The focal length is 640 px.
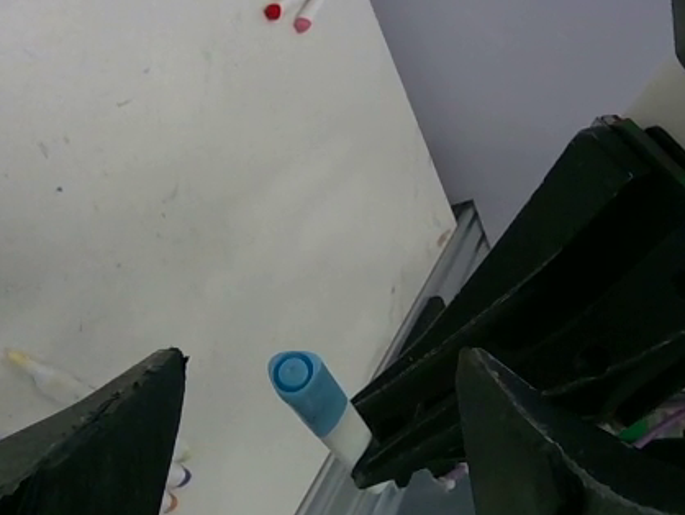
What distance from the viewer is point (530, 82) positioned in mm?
701

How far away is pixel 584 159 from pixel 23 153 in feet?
0.837

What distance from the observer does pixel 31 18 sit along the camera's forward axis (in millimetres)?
323

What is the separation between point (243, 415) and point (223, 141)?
0.179 m

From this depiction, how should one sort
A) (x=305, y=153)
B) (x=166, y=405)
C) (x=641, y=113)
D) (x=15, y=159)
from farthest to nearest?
(x=305, y=153)
(x=15, y=159)
(x=641, y=113)
(x=166, y=405)

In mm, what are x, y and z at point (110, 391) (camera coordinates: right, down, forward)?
(-42, 24, 117)

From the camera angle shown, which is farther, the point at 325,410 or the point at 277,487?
the point at 277,487

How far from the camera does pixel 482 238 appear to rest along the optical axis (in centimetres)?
82.1

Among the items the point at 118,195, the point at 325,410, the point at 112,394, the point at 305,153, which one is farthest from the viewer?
the point at 305,153

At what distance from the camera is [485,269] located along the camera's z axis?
0.192 metres

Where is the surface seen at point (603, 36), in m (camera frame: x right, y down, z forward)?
(0.272, -0.229, 0.650)

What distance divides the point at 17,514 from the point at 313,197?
442 millimetres

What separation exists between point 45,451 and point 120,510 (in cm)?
2.4

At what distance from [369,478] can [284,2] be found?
0.424 m

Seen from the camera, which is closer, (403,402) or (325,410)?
(325,410)

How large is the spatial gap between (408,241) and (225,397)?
0.306m

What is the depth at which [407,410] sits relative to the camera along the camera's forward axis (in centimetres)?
19.5

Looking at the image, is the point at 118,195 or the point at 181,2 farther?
the point at 181,2

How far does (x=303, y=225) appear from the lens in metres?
0.491

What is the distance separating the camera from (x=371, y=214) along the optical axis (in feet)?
1.929

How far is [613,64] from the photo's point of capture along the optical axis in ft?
2.165

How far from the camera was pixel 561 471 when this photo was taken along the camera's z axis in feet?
0.261

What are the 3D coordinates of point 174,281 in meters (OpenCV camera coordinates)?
(-0.096, 0.014, 0.370)
